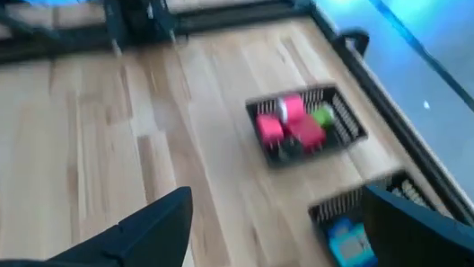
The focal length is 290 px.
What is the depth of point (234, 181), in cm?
43.0
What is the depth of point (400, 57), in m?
2.05
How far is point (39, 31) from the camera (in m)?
0.50
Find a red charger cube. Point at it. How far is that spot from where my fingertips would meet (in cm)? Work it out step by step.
Where the fingertips would meet: at (283, 198), depth ≈ 10.9 cm
Red charger cube: at (269, 127), depth ≈ 44.1 cm
Ahead = object depth − fingertip depth = 44.1 − 10.9 = 33.2 cm
Right of the fingertips ≈ 1.1 cm
Down from the fingertips ≈ -5.1 cm
Total distance = √(ahead² + right² + down²) = √(33.2² + 1.1² + (-5.1)²) = 33.6 cm
